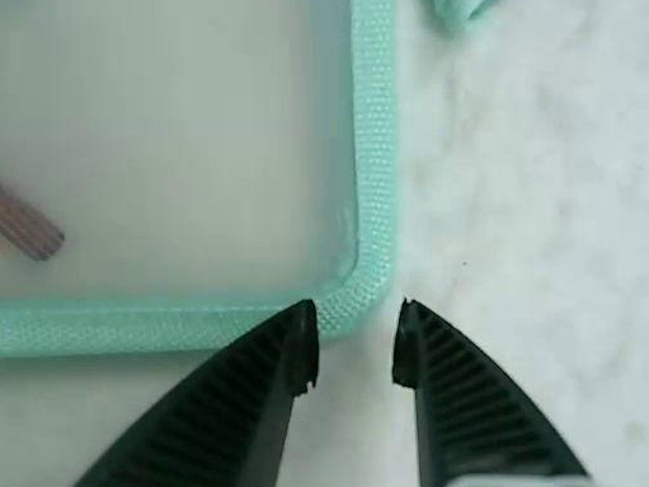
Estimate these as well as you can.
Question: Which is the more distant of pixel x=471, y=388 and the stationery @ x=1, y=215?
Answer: The stationery @ x=1, y=215.

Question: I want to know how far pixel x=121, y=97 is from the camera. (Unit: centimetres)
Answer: 16.7cm.

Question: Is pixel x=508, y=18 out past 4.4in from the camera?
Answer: Yes.

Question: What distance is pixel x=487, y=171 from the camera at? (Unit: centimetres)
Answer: 15.8cm.

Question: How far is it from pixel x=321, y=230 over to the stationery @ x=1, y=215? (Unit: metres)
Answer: 0.086m.

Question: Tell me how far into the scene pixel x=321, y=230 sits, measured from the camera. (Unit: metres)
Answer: 0.157m.

